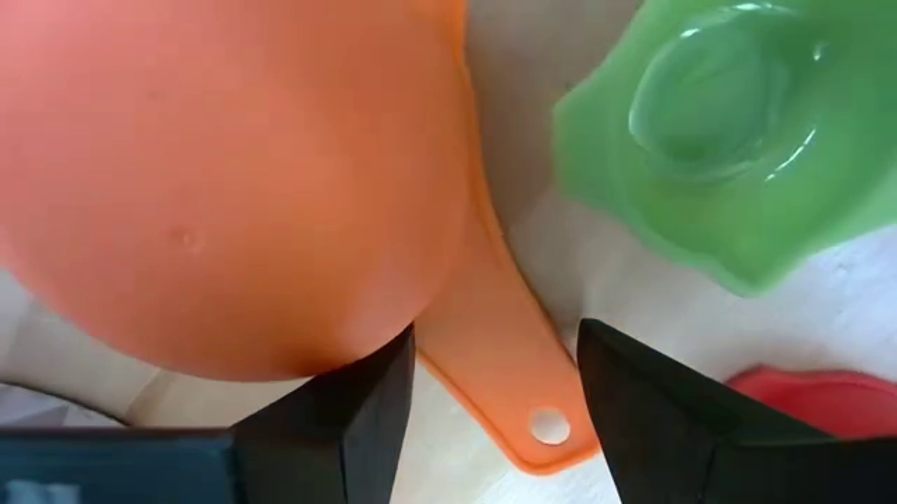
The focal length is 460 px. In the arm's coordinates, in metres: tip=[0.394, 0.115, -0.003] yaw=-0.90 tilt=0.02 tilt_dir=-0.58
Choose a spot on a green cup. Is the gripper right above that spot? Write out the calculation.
Green cup: at (729, 126)
Going straight down, the gripper lands at: (493, 331)
Error right in the picture ≈ 0.041 m
Error up in the picture ≈ 0.049 m
Picture right, in the arm's axes = (cos(yaw), sin(yaw)) = (cos(-0.90), sin(-0.90)) = (0.622, -0.783)
Picture up, in the arm's axes = (-sin(yaw), cos(yaw)) = (0.783, 0.622)
Move = error right * picture right + error up * picture up = 0.041 * (0.622, -0.783) + 0.049 * (0.783, 0.622) = (0.064, -0.002) m
Goal = tip + move = (0.394, 0.115) + (0.064, -0.002) = (0.458, 0.113) m
Distance to move = sqrt(0.064^2 + (-0.002)^2) = 0.064 m
Lined up (within 0.02 m)? 0.064 >= 0.02, so no
